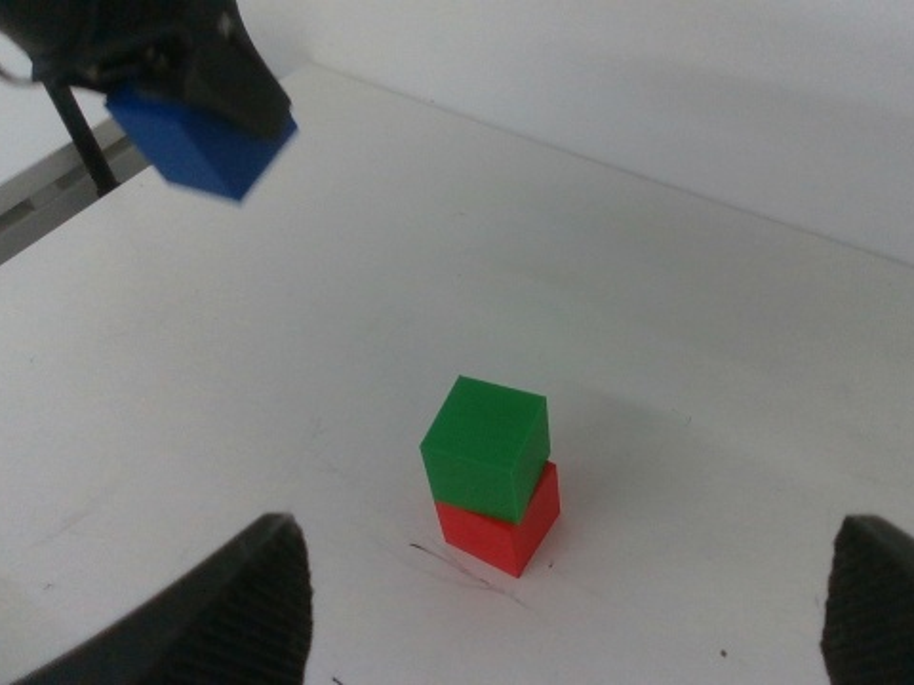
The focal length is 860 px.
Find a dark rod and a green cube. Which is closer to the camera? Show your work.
Dark rod: at (82, 126), depth ≈ 81.4 cm
Green cube: at (484, 448), depth ≈ 41.5 cm
Compare the depths: 41.5 < 81.4
Closer: green cube
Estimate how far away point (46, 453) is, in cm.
57.3
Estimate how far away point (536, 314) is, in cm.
62.5
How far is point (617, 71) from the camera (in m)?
0.677
